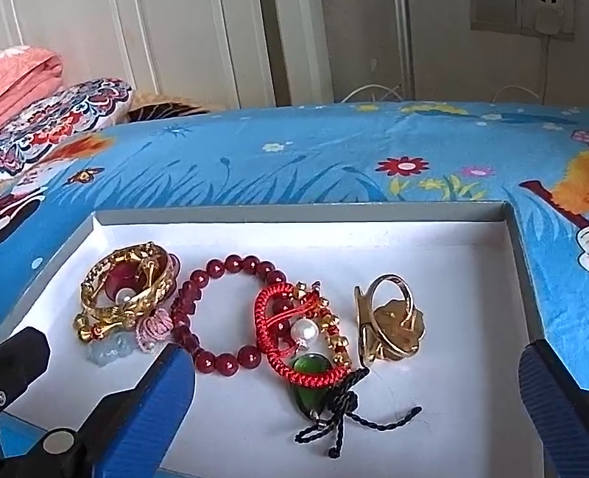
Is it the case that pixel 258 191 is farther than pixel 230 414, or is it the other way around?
pixel 258 191

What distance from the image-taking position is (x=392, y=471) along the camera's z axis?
16.5cm

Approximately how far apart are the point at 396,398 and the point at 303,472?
54 mm

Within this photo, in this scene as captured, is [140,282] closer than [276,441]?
No

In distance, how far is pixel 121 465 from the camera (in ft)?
0.244

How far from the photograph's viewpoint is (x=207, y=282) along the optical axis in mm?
276

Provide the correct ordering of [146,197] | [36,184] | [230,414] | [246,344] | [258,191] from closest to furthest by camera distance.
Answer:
[230,414]
[246,344]
[258,191]
[146,197]
[36,184]

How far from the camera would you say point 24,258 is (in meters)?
0.357

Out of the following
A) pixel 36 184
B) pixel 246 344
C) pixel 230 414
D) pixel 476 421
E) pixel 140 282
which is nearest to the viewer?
pixel 476 421

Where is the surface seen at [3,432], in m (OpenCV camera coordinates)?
(-0.176, 0.112, 0.210)

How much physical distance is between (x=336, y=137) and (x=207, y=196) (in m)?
0.134

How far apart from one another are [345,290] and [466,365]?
81 millimetres

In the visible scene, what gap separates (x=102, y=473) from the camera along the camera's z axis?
6.8 cm

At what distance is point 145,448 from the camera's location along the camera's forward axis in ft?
0.277

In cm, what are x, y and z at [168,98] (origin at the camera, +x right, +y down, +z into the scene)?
(-29.1, -31.3, 97.2)

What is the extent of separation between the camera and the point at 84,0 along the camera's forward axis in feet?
3.186

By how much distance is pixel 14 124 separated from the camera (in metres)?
0.797

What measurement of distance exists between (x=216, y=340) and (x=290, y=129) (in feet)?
0.877

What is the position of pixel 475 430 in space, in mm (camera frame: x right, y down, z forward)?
(75, 83, 170)

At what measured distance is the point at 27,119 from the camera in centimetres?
80.9

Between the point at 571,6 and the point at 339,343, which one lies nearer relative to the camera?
the point at 339,343

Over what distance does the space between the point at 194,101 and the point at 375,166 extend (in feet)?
2.405
